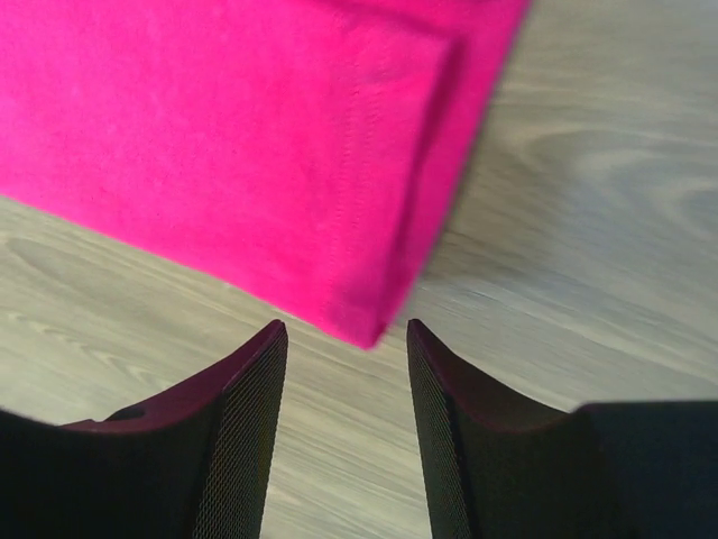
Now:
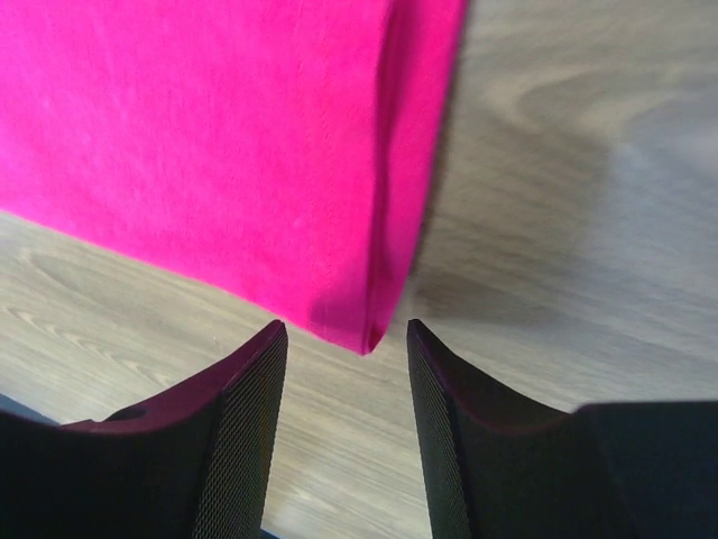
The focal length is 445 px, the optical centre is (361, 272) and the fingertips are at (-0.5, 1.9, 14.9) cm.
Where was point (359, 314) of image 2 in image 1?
[368, 314]
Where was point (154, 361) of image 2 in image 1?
[130, 352]
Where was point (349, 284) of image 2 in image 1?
[362, 286]
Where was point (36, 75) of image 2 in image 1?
[70, 64]
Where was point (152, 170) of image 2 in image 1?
[178, 165]
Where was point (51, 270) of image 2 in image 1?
[28, 255]
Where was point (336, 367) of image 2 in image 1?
[326, 362]
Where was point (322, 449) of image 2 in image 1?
[297, 442]
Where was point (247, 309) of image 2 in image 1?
[246, 304]
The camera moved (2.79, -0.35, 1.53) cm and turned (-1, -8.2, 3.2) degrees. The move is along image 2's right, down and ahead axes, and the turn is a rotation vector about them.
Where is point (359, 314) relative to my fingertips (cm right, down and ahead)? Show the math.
Same point in image 1: (368, 314)
Lens distortion: small
With the camera's turn undone = (368, 314) rotated by (1, 8.2, -3.2) degrees = (434, 304)
Disparity in x = 434 − 359 = 75 px
Pixels from centre = 434 − 361 = 73 px
Depth = (focal length × move right − pixels from centre × move ahead) / disparity = (445 × 2.79 − 73 × 1.53) / 75 = (1241.55 − 111.69) / 75 = 1129.86 / 75 = 15.1 cm
Right of the camera = (x − centre x) × depth / focal length = (359 − 361) × 15.1 / 445 = -0.1 cm
Down from the camera = (y − centre y) × depth / focal length = (314 − 272) × 15.1 / 445 = 1.4 cm
Offset = (right, down, depth) − fingertips = (-0.1, 1.4, 15.1) − (-0.5, 1.9, 14.9) = (0.4, -0.5, 0.2) cm
Would the fingertips close on that exact spot? yes
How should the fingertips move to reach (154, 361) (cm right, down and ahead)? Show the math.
Same point in image 1: (130, 352)
Lens distortion: small
With the camera's turn undone = (130, 352) rotated by (1, 8.2, -3.2) degrees = (210, 350)
Disparity in x = 210 − 154 = 56 px
Pixels from centre = 210 − 361 = -151 px
Depth = (focal length × move right − pixels from centre × move ahead) / disparity = (445 × 2.79 − (-151) × 1.53) / 56 = (1241.55 − (-231.03)) / 56 = 1472.58 / 56 = 26.3 cm
Right of the camera = (x − centre x) × depth / focal length = (154 − 361) × 26.3 / 445 = -12.2 cm
Down from the camera = (y − centre y) × depth / focal length = (361 − 272) × 26.3 / 445 = 5.3 cm
Offset = (right, down, depth) − fingertips = (-12.2, 5.3, 26.3) − (-0.5, 1.9, 14.9) = (-11.7, 3.4, 11.4) cm
Would the fingertips close on that exact spot? no
